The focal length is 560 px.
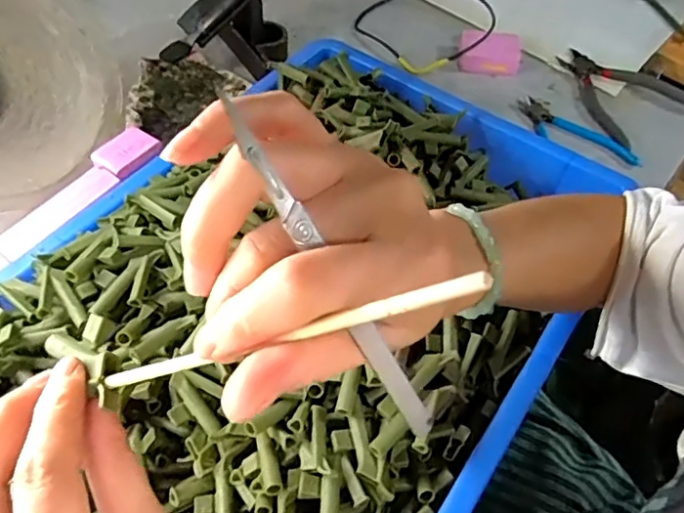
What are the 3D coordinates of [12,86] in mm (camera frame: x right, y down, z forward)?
(-350, -182, 616)

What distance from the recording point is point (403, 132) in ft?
1.72

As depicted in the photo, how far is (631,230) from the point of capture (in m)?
0.35

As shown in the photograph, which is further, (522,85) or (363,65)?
(522,85)

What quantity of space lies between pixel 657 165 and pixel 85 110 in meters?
0.62

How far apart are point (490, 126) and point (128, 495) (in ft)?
1.50

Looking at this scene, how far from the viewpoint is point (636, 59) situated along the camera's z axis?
85.2cm

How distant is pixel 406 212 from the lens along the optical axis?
0.607 feet

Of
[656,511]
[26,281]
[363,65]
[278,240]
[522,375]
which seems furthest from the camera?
[363,65]

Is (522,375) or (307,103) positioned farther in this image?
(307,103)

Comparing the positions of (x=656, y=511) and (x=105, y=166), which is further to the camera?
(x=105, y=166)

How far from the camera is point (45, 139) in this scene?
1.916 feet

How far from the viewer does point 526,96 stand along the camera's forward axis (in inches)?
27.14

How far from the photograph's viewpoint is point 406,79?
1.916 ft

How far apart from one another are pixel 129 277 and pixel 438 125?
0.30m

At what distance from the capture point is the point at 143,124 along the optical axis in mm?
648

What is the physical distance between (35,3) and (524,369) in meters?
0.53

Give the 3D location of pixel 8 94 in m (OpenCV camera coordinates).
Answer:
(-0.356, -0.174, 0.620)

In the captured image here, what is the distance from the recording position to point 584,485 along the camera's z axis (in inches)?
20.87

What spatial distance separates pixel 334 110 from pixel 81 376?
352mm

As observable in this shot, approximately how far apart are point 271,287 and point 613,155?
58.7 centimetres

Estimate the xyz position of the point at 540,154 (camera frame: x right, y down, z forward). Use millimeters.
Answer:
(192, -98, 529)

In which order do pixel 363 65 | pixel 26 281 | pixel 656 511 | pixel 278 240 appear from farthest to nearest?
1. pixel 363 65
2. pixel 26 281
3. pixel 656 511
4. pixel 278 240
